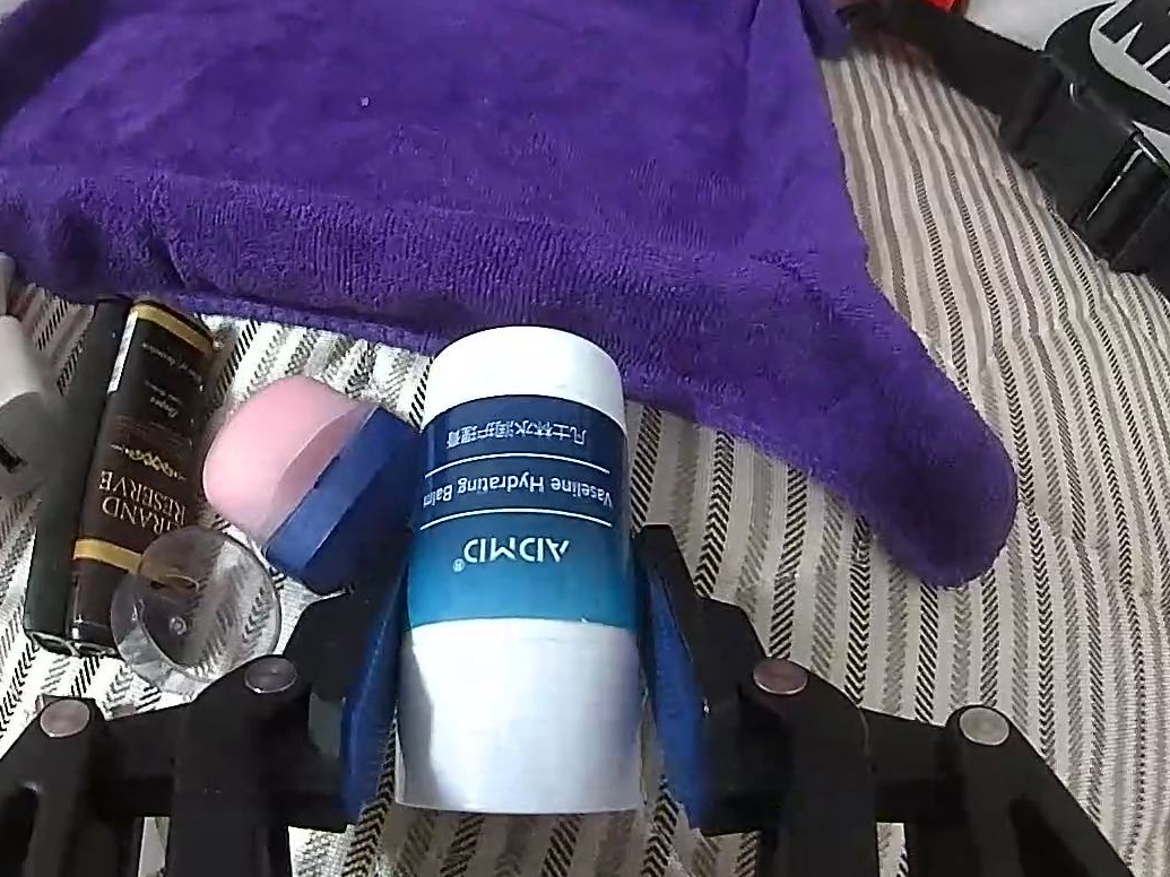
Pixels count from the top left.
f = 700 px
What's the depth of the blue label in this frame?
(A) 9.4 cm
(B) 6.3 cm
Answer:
A
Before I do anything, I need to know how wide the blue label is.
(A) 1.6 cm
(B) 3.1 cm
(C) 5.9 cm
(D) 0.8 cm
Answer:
B
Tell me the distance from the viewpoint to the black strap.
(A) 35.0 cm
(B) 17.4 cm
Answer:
B
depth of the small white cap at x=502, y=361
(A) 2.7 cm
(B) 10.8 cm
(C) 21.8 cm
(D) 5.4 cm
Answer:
B
